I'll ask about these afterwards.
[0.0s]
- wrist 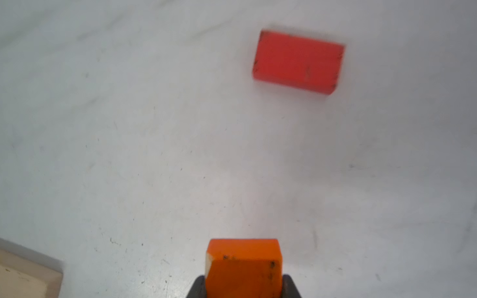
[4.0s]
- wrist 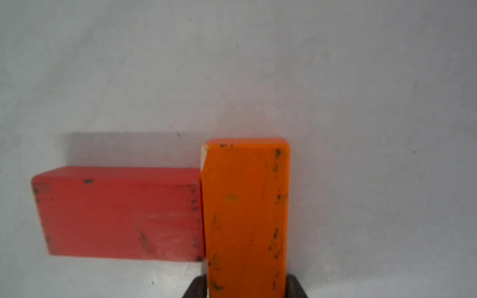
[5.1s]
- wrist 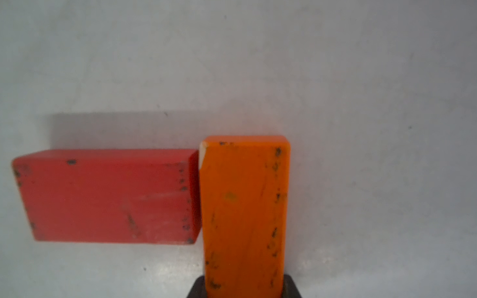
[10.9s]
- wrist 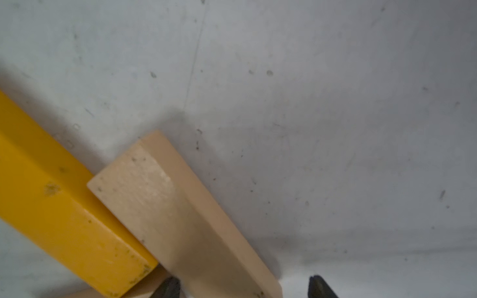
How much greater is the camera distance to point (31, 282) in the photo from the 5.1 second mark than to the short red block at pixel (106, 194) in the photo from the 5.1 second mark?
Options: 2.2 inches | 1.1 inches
1.1 inches
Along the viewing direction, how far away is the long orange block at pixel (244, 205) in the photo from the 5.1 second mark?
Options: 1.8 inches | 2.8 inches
2.8 inches
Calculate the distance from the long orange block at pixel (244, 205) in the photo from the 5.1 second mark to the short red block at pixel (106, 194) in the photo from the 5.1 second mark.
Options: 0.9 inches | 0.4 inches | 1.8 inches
1.8 inches
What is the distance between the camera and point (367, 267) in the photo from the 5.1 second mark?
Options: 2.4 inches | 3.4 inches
3.4 inches
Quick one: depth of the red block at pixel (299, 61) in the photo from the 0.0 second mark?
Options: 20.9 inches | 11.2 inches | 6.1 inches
6.1 inches
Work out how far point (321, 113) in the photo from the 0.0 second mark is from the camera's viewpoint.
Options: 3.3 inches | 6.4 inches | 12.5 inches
6.4 inches
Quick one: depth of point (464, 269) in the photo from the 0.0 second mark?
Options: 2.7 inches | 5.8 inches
5.8 inches
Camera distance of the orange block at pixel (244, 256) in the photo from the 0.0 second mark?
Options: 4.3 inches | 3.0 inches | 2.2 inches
3.0 inches
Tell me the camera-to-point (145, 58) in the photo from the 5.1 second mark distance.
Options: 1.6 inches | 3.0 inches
3.0 inches
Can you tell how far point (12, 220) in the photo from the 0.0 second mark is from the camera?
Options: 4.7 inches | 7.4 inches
7.4 inches
